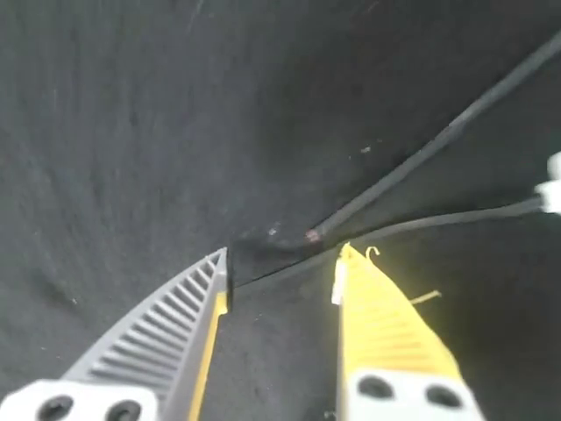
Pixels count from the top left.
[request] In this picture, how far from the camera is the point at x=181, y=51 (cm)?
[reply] 14.1 cm
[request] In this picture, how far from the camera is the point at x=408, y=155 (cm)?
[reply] 15.4 cm
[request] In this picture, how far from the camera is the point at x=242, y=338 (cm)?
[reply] 18.2 cm
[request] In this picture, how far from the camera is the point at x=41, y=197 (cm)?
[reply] 15.8 cm
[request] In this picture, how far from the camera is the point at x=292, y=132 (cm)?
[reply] 15.1 cm
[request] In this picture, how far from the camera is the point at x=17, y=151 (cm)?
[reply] 15.2 cm
